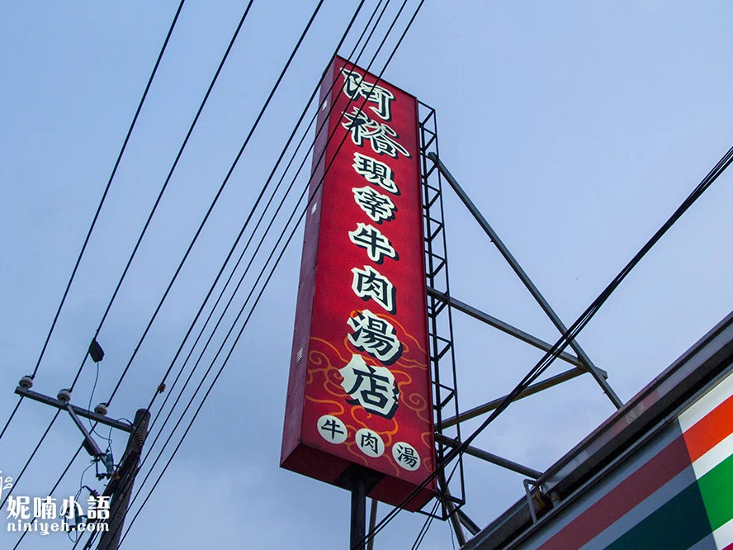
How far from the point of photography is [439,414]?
9.86 meters

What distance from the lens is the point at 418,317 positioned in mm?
10480

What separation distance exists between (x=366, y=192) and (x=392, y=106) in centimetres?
275

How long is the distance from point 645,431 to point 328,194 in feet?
20.6

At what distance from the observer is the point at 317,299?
972cm

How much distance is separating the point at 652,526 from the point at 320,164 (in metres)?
7.58

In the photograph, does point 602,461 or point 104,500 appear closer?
point 602,461

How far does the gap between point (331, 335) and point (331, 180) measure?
2.68m

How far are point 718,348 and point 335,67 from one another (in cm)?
934

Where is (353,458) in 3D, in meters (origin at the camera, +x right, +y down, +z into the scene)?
(-0.13, 1.91, 8.52)

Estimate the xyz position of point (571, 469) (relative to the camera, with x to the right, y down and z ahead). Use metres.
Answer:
(1.52, 1.44, 6.08)

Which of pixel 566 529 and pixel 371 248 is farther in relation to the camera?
pixel 371 248

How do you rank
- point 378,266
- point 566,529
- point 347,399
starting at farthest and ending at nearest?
point 378,266, point 347,399, point 566,529

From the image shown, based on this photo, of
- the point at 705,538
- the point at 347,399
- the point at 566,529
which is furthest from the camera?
the point at 347,399

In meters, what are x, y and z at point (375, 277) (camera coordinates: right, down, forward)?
(0.11, 0.04, 10.43)

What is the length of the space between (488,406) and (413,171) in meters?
3.84

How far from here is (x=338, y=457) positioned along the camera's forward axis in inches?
334

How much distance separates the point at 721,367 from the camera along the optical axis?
17.3 ft

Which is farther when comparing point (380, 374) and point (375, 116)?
point (375, 116)

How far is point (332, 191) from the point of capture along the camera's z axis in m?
11.1

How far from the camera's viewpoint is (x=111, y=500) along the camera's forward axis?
10.4m

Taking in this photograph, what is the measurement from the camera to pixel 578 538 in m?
5.54

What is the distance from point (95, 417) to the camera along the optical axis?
11.3 m
